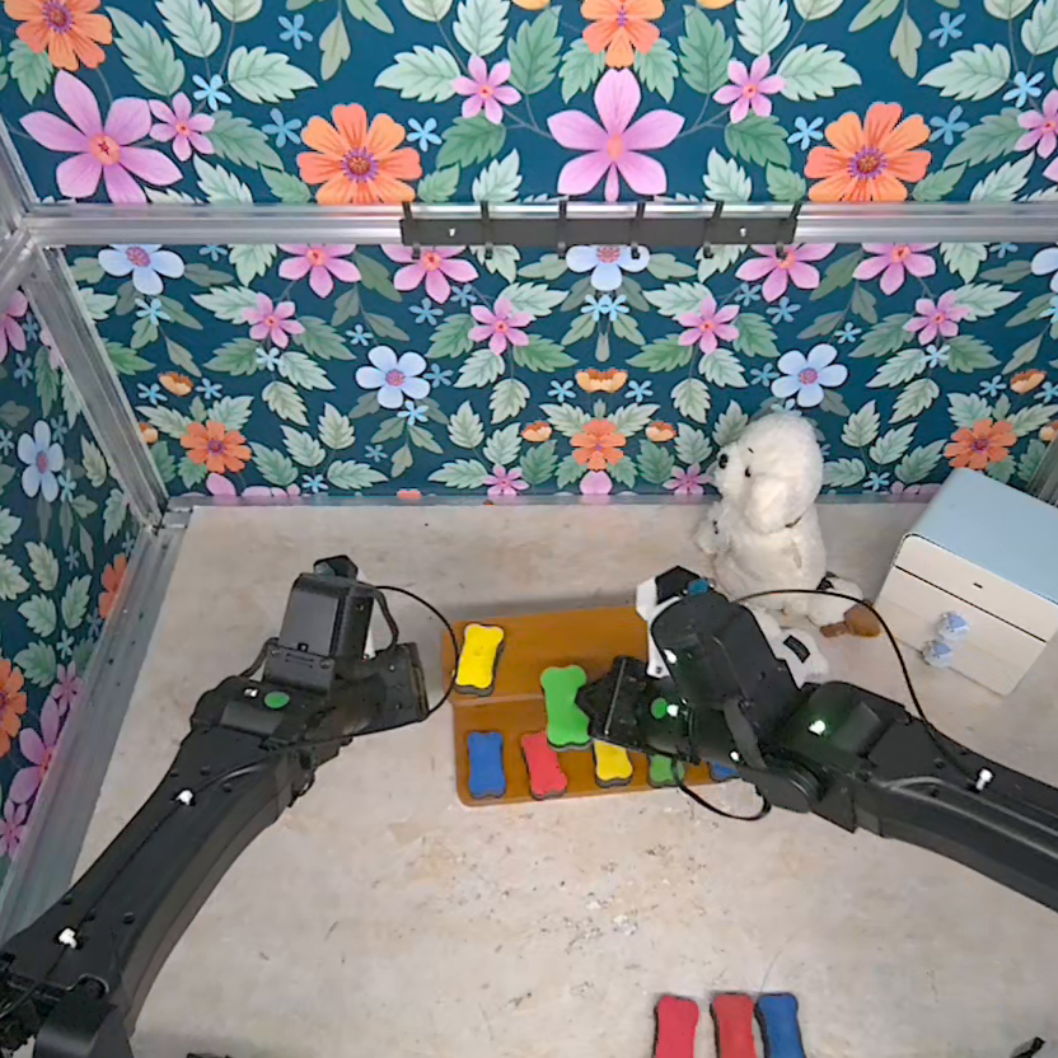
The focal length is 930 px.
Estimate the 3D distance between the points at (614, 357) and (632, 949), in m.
0.654
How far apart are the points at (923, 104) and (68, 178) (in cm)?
83.8
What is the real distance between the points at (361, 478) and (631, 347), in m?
0.402
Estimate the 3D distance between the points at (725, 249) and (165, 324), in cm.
63.6
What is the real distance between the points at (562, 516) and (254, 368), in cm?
42.0
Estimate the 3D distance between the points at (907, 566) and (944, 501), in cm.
8.3
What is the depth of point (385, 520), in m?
1.219
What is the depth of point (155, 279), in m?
1.018
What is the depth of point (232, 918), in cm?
89.4
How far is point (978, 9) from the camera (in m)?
0.814
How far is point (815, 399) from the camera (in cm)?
115.7
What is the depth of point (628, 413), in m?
1.166
